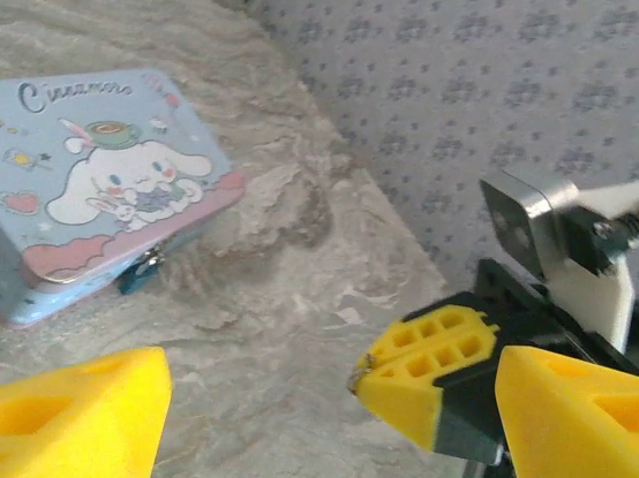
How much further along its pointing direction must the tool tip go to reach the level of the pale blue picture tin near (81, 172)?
18.1 cm.
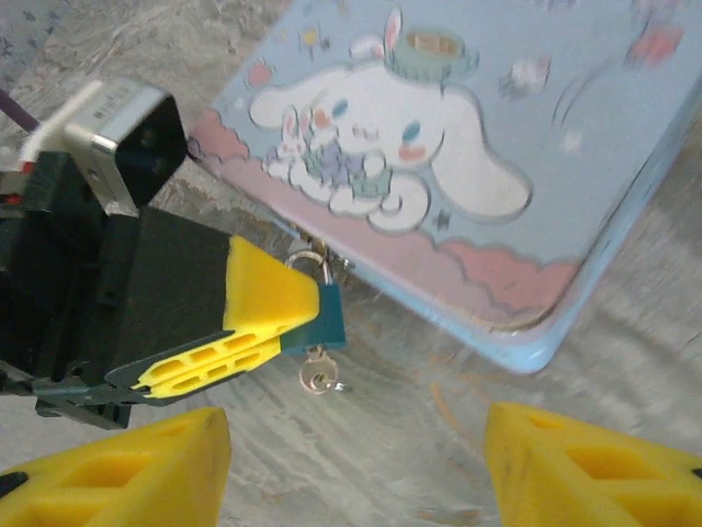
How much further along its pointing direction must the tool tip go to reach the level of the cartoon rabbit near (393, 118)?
8.9 cm.
